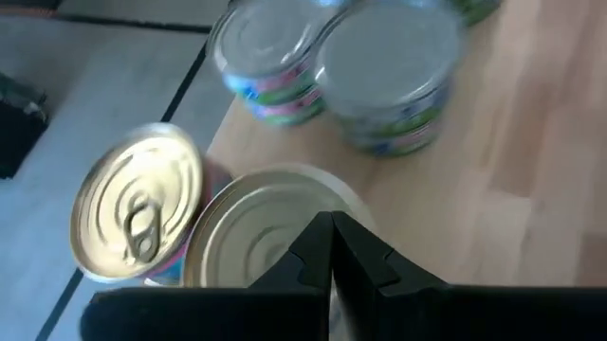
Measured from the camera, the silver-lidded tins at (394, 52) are 164 millimetres away.
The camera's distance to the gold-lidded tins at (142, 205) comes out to 160 millimetres.
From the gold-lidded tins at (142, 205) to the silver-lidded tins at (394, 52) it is 155 millimetres.
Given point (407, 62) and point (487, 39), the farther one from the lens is point (487, 39).
